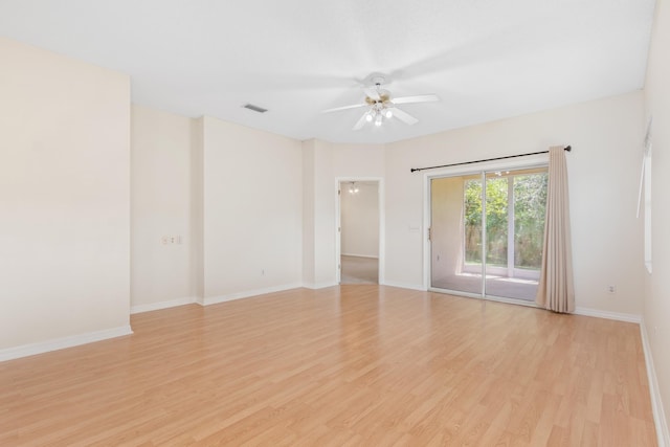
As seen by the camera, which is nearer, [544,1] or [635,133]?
[544,1]

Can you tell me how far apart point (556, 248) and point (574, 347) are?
1.59 meters

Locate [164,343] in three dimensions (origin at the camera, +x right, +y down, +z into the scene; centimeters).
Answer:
(-177, 125, 335)

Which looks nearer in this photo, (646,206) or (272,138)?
(646,206)

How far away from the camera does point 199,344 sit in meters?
3.33

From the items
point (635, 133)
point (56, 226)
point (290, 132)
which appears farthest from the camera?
point (290, 132)

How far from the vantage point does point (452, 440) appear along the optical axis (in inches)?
73.7

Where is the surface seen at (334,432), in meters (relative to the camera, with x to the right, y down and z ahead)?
(0.00, 1.26, 1.93)

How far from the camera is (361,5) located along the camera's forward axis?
7.98 feet

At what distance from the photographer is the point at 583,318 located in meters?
4.17

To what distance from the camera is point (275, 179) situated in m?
5.98

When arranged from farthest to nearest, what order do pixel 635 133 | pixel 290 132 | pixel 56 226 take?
pixel 290 132 → pixel 635 133 → pixel 56 226

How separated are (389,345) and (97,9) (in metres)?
3.86

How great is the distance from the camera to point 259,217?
5.72 m

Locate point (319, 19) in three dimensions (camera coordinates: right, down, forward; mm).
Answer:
(-122, -1637, 2584)

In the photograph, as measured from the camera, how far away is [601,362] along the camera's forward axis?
288 cm

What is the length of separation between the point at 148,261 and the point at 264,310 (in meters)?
1.80

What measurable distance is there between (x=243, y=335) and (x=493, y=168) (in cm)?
444

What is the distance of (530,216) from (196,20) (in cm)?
498

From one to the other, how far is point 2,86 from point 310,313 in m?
3.98

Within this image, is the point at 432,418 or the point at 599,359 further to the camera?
the point at 599,359

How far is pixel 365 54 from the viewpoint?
10.1 feet

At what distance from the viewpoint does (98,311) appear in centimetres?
345
